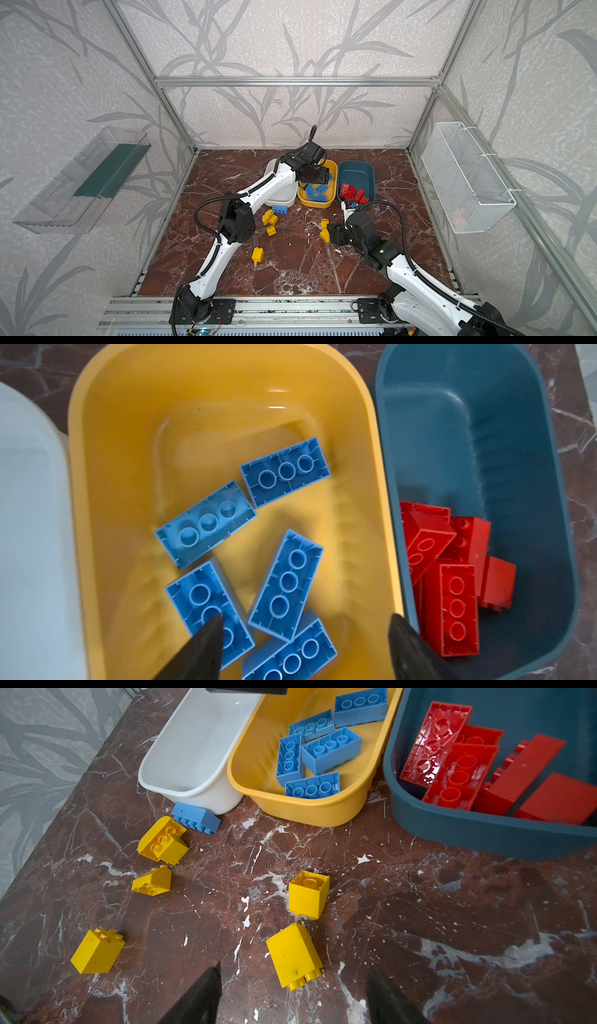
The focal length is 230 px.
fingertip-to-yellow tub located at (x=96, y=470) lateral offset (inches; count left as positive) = 4.0
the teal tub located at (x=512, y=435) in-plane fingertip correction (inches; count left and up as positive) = (-7.7, 1.6)
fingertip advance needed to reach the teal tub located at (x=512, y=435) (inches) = 6.0
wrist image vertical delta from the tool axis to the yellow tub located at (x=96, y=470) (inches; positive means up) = 1.9
